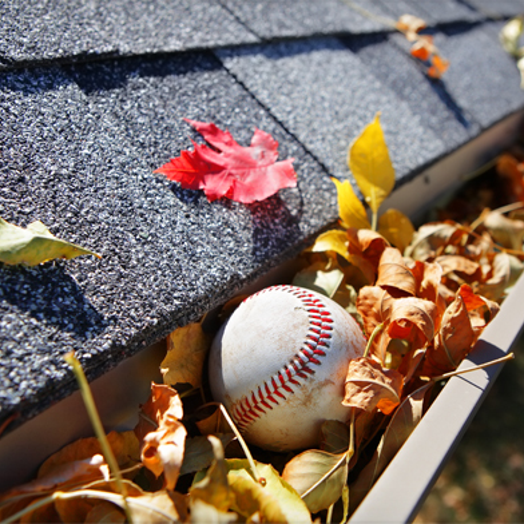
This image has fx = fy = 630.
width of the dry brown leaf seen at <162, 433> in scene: 2.0 centimeters
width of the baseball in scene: 7.5 centimeters
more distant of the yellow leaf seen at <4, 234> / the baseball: the baseball
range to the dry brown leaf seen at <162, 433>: 26.0 centimeters
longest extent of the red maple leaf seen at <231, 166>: 7.2 centimeters
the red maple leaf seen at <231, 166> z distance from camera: 33.9 centimeters
